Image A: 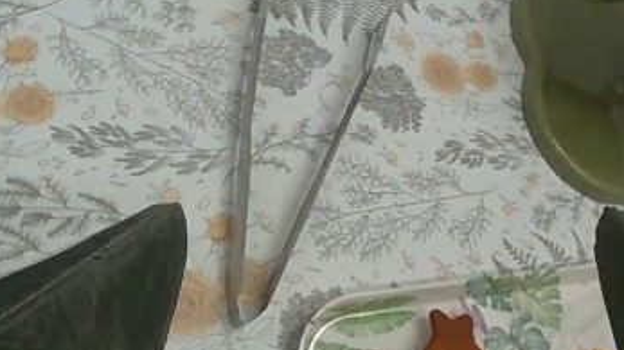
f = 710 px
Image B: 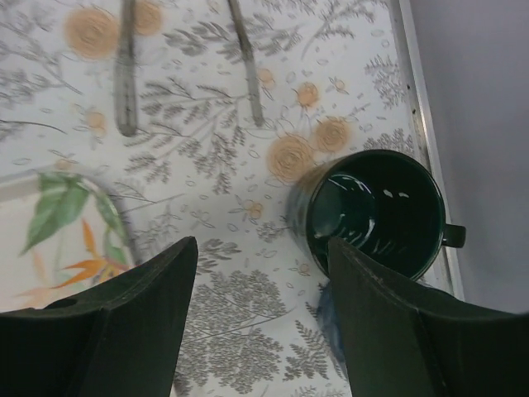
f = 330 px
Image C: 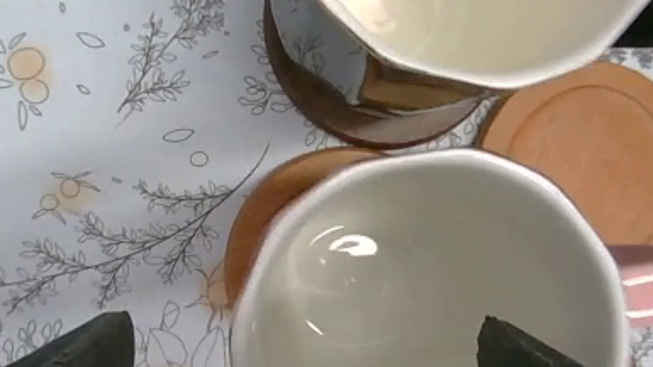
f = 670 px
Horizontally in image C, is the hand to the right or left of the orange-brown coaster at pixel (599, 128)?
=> Left
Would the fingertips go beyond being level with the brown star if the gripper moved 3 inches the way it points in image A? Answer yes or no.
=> No
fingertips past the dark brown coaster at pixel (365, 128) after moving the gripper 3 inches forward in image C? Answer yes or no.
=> No
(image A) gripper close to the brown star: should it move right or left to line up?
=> Right
